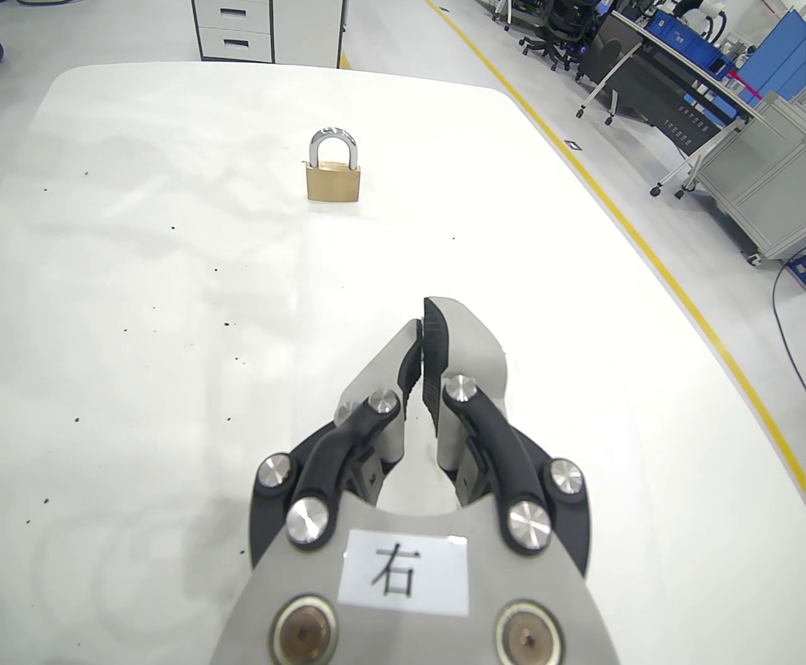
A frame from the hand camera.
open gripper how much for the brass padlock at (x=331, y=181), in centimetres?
Approximately 4.1 cm.

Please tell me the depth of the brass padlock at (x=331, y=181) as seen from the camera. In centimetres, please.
Approximately 25.4 cm.

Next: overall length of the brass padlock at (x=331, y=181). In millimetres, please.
Approximately 60 mm.

